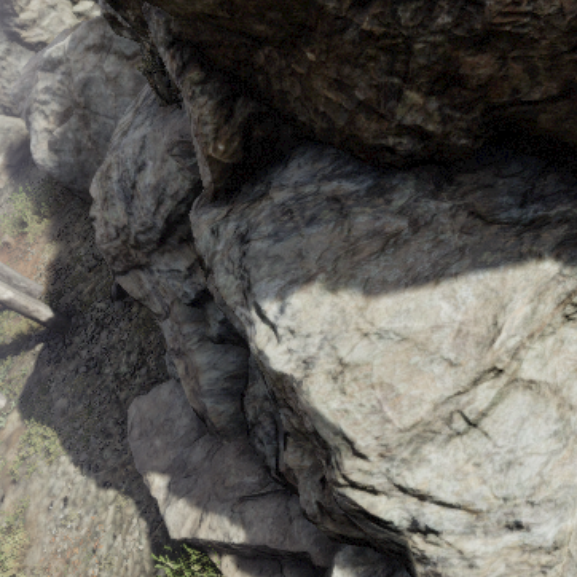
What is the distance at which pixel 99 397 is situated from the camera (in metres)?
10.4

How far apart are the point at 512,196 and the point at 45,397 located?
10335 mm

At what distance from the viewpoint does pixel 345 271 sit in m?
3.97

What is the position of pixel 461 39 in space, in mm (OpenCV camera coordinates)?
(1014, -1424, 3003)

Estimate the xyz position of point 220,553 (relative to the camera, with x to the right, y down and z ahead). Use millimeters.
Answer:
(-809, 3246, 6078)

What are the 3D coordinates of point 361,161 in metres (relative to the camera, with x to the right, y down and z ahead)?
(0.64, -1.05, 4.39)

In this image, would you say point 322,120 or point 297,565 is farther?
point 297,565

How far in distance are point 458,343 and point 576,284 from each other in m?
1.03

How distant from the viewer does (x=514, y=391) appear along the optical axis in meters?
3.46

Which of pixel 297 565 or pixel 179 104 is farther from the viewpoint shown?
pixel 179 104

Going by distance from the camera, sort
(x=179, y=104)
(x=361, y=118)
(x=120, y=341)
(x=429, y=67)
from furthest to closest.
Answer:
(x=120, y=341) > (x=179, y=104) > (x=361, y=118) > (x=429, y=67)

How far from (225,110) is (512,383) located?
11.1 ft

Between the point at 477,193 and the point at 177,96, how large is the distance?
15.6 feet

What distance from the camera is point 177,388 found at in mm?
8009

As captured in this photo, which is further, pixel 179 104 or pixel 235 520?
pixel 179 104

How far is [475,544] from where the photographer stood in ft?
11.0

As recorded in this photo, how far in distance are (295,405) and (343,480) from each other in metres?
0.72

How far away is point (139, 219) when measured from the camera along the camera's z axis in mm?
7472

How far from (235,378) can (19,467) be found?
638cm

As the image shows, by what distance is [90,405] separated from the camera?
10.2 m

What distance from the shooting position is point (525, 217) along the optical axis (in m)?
3.73

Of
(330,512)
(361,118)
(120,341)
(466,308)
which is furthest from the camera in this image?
(120,341)

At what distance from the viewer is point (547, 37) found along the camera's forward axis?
2.68m
